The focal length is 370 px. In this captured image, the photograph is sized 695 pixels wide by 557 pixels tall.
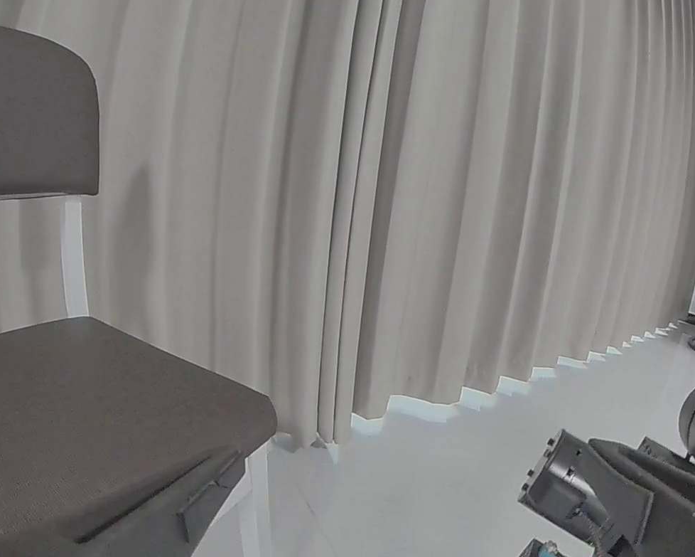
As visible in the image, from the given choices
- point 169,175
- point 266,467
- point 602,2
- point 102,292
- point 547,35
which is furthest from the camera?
point 602,2

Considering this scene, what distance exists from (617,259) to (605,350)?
1.542ft

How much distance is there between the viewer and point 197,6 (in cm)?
57.2

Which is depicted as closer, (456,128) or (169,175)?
(169,175)

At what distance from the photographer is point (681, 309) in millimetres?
2089

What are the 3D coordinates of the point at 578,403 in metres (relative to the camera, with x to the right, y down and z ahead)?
(0.840, 0.473, 1.147)

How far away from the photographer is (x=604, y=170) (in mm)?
1258

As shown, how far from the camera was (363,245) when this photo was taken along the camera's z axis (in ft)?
2.653

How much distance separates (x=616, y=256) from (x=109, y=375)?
1.864 metres

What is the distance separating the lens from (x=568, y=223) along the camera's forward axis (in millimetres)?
1214

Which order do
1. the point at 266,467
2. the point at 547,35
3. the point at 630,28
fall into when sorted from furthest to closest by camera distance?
the point at 630,28, the point at 547,35, the point at 266,467

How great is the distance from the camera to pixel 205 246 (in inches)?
30.25

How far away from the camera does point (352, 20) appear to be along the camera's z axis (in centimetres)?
66.5

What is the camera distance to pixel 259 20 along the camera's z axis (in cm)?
64.2

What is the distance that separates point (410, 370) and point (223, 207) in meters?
0.711

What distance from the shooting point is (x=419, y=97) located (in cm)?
81.2

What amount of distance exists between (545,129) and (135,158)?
114.4 cm

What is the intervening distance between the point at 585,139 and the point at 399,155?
2.758ft

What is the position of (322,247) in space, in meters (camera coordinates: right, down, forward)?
(-0.053, -0.065, 0.764)

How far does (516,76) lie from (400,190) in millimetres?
554

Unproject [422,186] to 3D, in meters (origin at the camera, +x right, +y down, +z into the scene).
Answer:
(0.186, -0.233, 0.891)

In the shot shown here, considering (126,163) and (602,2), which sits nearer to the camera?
(126,163)

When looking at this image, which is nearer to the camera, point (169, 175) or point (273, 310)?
point (169, 175)
